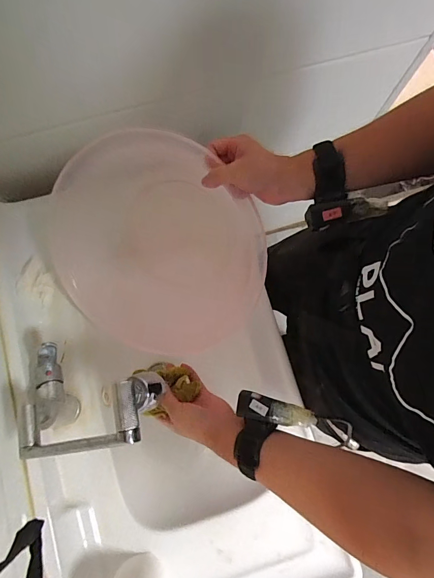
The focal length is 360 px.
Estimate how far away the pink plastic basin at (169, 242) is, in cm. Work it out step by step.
Opposite edges: (156, 130), (156, 353)
Actual span ≈ 38.2 cm
Apparent span = 353 - 130 = 223 px
Depth = focal length × actual span / apparent span = 360 × 38.2 / 223 = 61.7 cm
